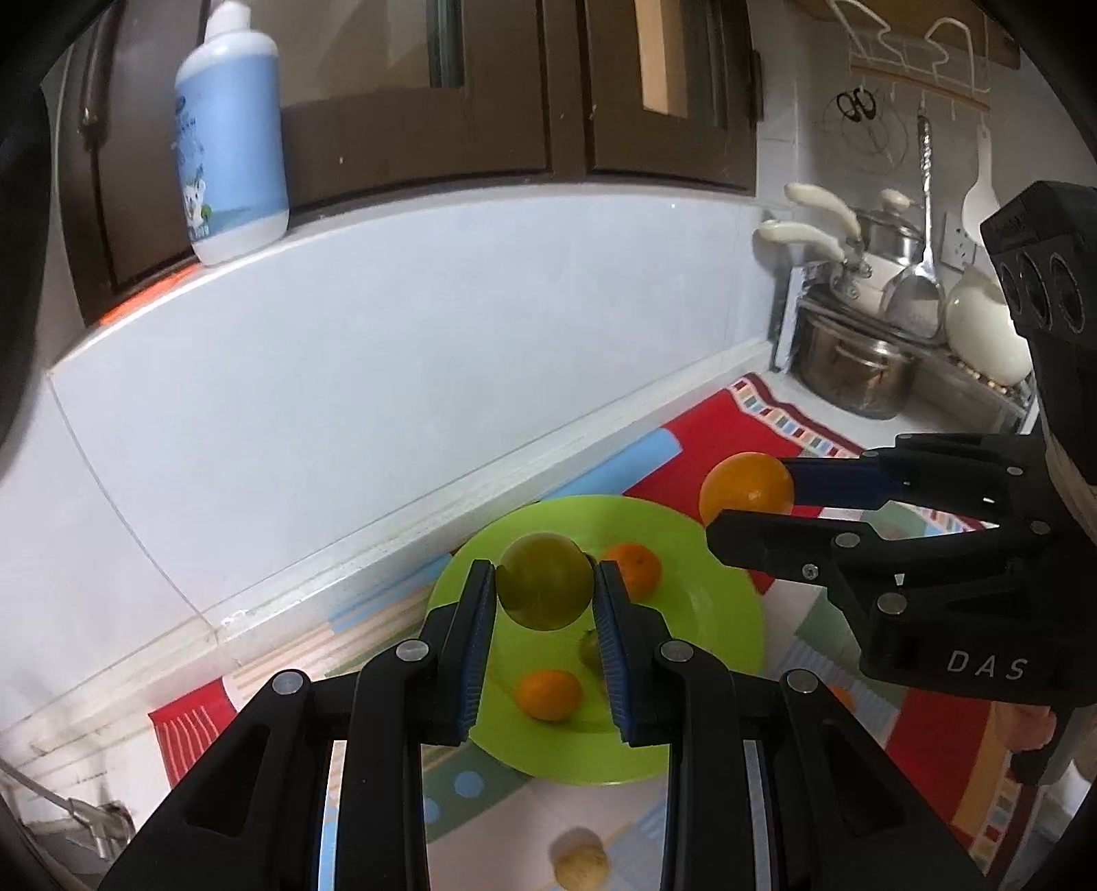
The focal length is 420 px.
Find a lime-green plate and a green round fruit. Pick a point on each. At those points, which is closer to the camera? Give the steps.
Lime-green plate: at (706, 601), depth ~ 26.2 cm
Green round fruit: at (542, 576), depth ~ 11.1 cm
Compare the depths: 11.1 < 26.2
Answer: green round fruit
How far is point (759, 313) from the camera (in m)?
0.496
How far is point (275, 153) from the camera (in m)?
0.136
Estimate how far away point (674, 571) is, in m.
0.286
